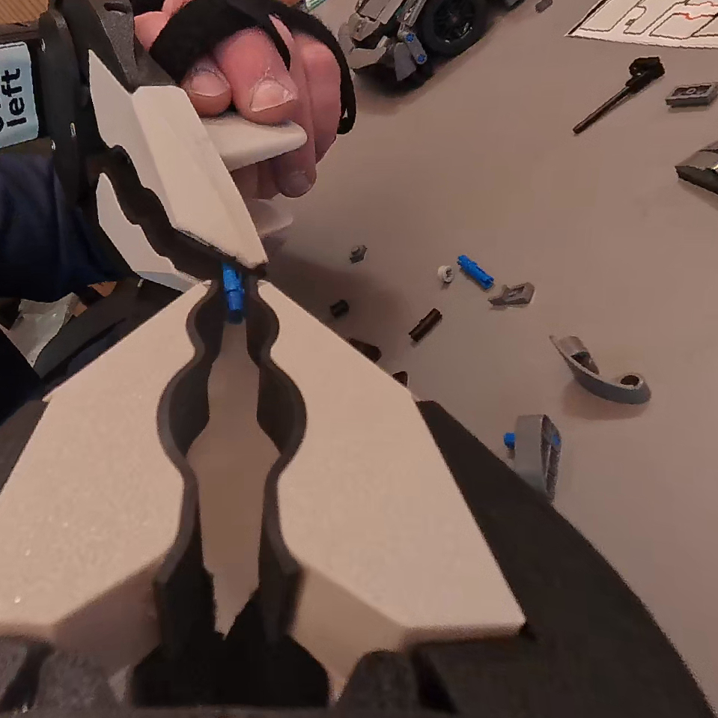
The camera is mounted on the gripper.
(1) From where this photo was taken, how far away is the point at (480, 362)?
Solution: Approx. 253 mm.
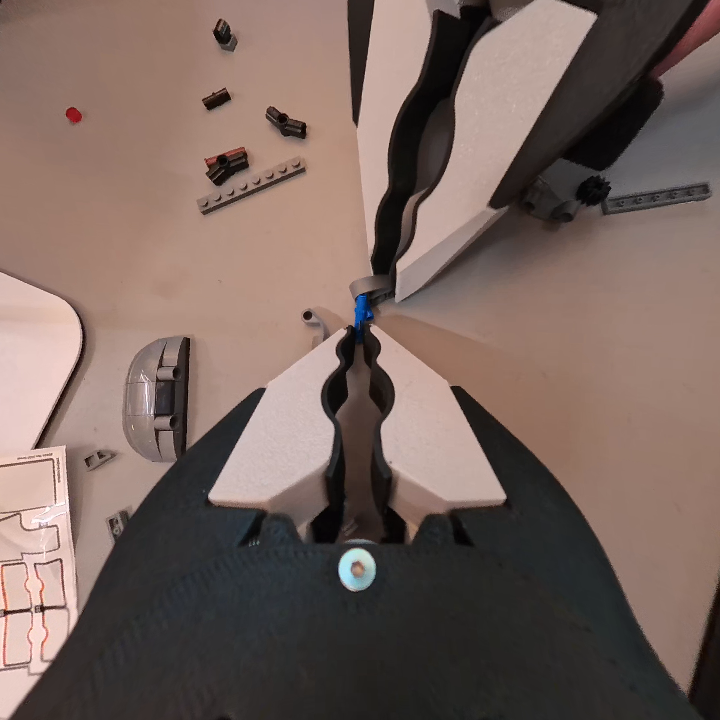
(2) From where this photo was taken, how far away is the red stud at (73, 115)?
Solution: Approx. 187 mm.
